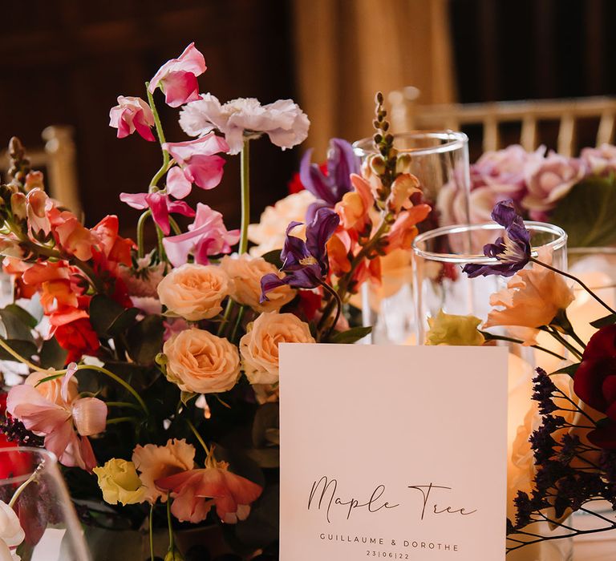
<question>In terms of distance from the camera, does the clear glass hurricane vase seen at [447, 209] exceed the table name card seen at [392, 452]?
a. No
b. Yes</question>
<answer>b</answer>
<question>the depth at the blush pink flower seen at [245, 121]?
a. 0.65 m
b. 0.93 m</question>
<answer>a</answer>
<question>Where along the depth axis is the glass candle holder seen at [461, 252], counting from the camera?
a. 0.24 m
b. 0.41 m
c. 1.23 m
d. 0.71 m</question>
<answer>d</answer>
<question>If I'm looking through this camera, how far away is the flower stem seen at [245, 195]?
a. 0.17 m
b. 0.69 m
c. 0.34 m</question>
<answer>b</answer>
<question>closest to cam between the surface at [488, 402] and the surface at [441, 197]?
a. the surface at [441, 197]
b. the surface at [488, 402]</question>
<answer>b</answer>
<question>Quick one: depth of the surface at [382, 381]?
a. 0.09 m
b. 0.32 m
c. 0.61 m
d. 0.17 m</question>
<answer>c</answer>
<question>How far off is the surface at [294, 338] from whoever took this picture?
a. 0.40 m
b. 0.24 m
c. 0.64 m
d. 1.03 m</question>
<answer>c</answer>
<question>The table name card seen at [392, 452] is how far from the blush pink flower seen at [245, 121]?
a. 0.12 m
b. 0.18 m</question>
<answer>b</answer>
